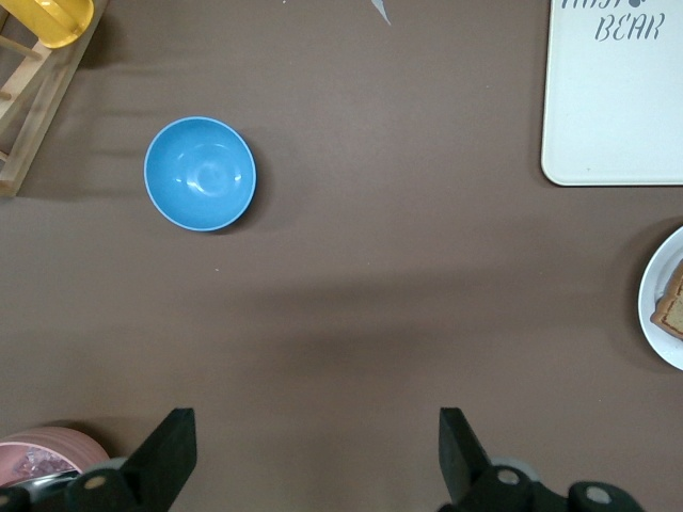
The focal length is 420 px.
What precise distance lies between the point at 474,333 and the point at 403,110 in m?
0.310

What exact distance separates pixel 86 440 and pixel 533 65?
2.511 ft

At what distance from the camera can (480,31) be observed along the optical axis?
1.670 ft

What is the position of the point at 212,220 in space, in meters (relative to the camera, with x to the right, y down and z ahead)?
(-0.166, -0.051, 0.520)

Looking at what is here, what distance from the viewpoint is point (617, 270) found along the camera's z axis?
1.810ft

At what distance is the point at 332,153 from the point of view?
532 mm

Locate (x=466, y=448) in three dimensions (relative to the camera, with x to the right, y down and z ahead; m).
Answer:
(0.035, 0.054, 0.119)

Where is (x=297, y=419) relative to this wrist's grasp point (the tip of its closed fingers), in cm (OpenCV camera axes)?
(-5.7, 16.3, 42.1)

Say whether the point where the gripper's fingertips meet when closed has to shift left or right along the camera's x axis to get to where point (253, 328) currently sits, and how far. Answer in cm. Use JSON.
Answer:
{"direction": "left", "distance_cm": 11.5}

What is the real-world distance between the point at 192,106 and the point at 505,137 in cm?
40.1

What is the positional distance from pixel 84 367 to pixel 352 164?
0.467 metres

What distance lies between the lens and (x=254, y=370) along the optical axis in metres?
0.575

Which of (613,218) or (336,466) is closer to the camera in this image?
(613,218)

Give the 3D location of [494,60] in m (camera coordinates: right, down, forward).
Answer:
(0.187, -0.251, 0.514)

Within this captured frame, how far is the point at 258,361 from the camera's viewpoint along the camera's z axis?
573mm

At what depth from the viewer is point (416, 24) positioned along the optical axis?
0.508 m

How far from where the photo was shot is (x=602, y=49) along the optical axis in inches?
20.13

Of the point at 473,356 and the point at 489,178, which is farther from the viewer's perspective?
the point at 473,356

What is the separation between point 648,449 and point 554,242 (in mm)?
337

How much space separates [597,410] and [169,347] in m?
0.608

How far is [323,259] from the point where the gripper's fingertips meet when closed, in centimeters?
39.3

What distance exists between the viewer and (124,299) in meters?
0.562

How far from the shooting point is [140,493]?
11.2 centimetres

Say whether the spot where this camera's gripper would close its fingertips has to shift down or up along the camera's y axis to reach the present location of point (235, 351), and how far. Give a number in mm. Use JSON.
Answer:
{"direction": "down", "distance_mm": 63}
